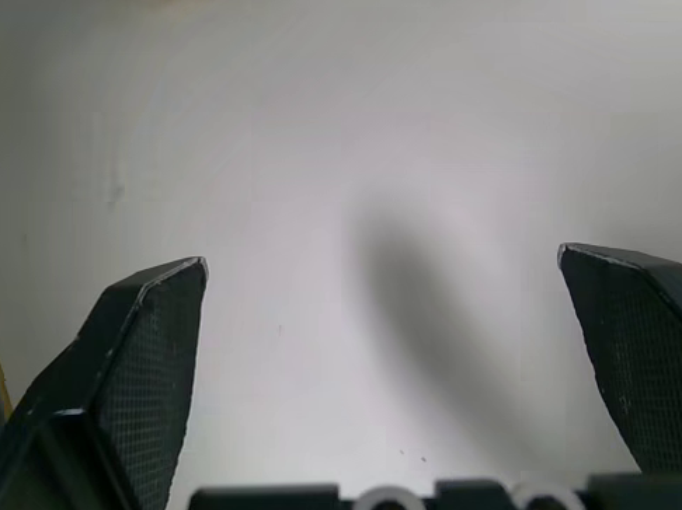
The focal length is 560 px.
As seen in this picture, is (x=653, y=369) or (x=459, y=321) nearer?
(x=653, y=369)

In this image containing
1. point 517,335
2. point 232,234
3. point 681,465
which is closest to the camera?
point 681,465

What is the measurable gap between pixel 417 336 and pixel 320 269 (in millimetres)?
36

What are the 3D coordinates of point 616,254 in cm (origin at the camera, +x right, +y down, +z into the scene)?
(4.5, 0.0, 9.1)

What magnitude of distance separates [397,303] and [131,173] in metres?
0.111

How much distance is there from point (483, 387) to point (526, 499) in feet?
0.312

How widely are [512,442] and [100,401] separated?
10.9cm

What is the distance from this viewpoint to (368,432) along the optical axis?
14.7cm

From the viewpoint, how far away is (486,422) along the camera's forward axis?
142mm

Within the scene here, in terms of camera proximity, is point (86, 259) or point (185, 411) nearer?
point (185, 411)

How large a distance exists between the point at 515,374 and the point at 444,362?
0.019 m

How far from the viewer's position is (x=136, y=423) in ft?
0.226

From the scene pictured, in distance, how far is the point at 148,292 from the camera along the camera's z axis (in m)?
0.077

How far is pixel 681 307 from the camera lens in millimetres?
70

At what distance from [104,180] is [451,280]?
13.2cm

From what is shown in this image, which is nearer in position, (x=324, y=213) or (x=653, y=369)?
(x=653, y=369)

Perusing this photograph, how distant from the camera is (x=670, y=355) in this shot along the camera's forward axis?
0.071m

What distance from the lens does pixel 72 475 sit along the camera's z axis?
6.1 centimetres

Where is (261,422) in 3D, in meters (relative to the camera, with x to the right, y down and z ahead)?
(-0.022, 0.047, 0.154)

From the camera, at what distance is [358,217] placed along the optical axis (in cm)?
17.4

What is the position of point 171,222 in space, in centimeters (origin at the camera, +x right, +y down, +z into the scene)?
(-5.8, -1.1, 19.0)

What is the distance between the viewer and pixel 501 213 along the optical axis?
0.540 ft

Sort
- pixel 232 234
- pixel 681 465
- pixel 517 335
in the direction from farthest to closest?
pixel 232 234 > pixel 517 335 > pixel 681 465
